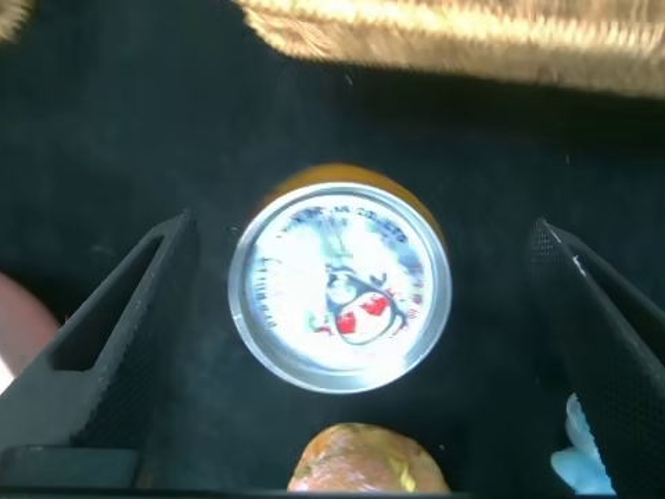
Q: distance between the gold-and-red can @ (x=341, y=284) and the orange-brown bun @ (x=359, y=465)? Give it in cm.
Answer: About 11.2 centimeters apart.
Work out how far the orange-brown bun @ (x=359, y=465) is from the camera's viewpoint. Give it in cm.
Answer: Roughly 19.9 centimeters.
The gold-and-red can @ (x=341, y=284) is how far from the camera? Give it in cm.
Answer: Roughly 12.8 centimeters from the viewpoint.
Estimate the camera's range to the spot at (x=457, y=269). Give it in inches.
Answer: I'd estimate 8.2 inches.
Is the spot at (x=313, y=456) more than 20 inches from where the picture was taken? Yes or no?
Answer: No
